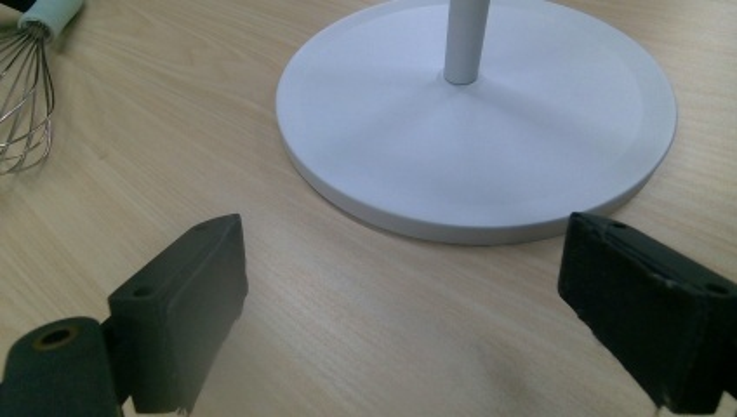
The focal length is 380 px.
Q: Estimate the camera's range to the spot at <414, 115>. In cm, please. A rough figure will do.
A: Roughly 19 cm
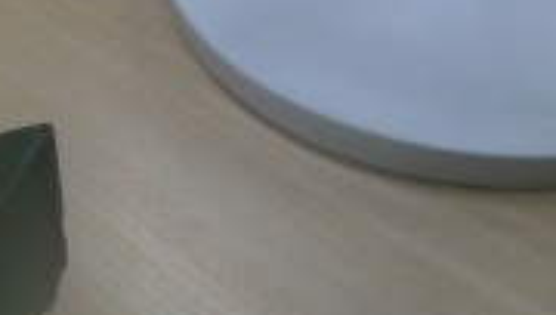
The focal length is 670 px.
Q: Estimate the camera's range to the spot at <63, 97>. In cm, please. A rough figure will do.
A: Roughly 19 cm
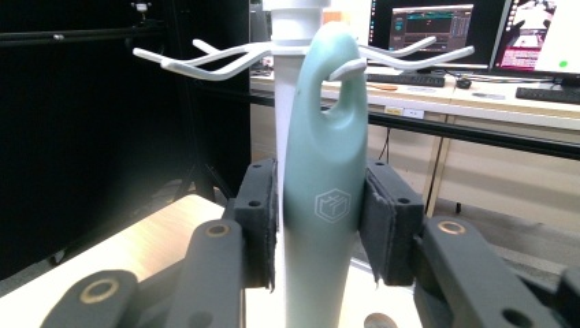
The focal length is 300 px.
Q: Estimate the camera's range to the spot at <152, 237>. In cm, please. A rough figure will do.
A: Roughly 64 cm
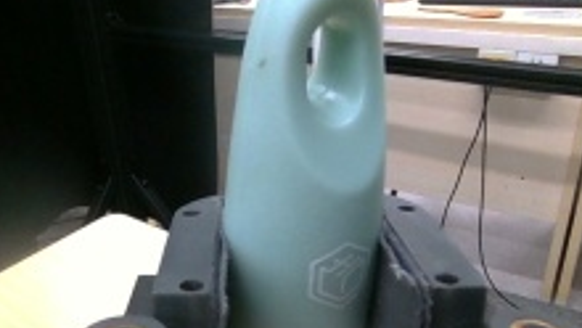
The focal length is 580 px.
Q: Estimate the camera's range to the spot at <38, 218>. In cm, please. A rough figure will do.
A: Roughly 172 cm
